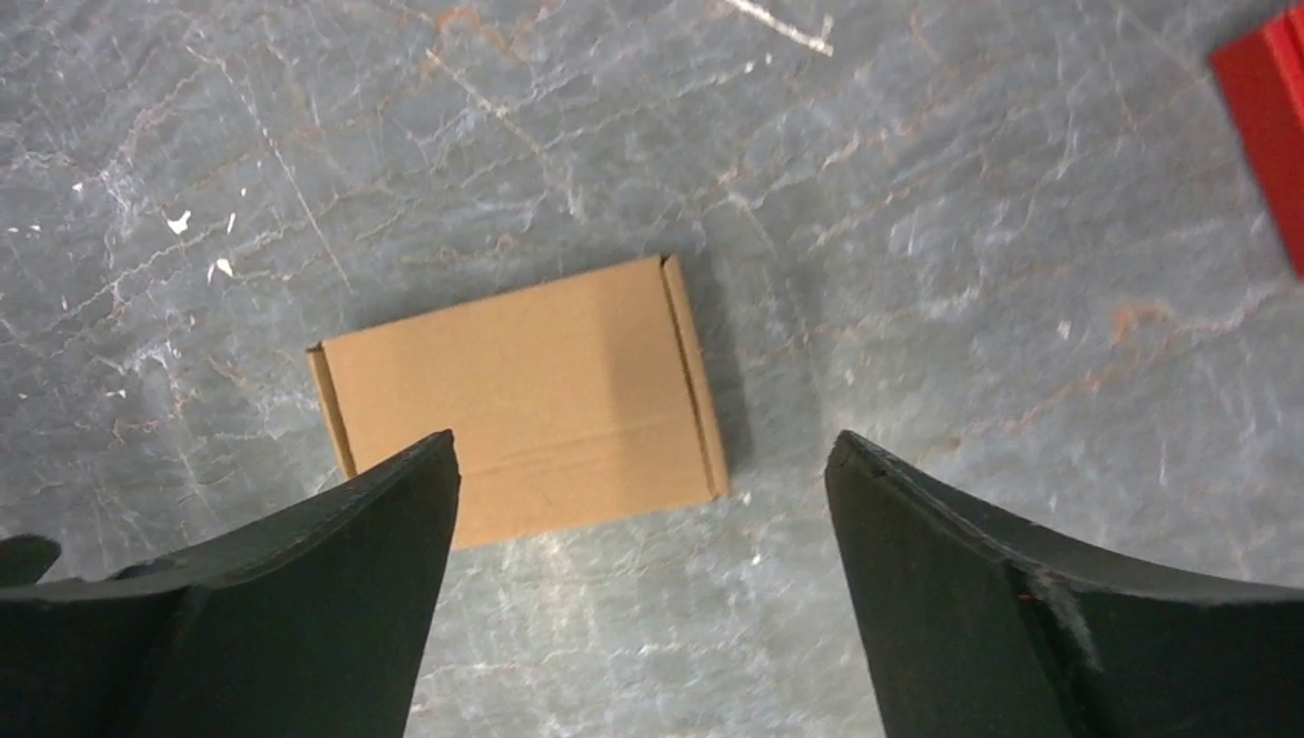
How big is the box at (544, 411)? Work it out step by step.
True size ≈ 13.3 cm
Edge pixels: (338, 461), (705, 373)
Size in the image = √((705 - 338)² + (461 - 373)²) = 377 px
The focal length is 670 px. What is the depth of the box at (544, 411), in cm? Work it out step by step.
Distance from the camera = focal length · true size / size in the image = 670 · 13.3 / 377 = 23.6 cm
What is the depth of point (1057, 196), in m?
0.22
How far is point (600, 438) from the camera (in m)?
0.22
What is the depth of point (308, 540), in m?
0.09
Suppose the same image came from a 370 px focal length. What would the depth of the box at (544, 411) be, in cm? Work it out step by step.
Distance from the camera = focal length · true size / size in the image = 370 · 13.3 / 377 = 13.1 cm
